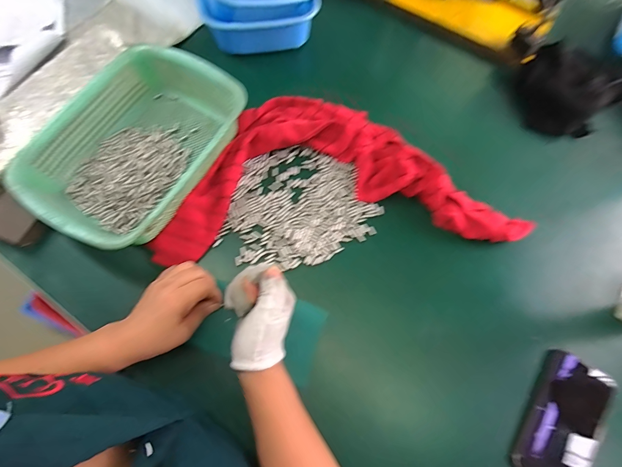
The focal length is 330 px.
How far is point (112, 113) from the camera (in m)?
0.436
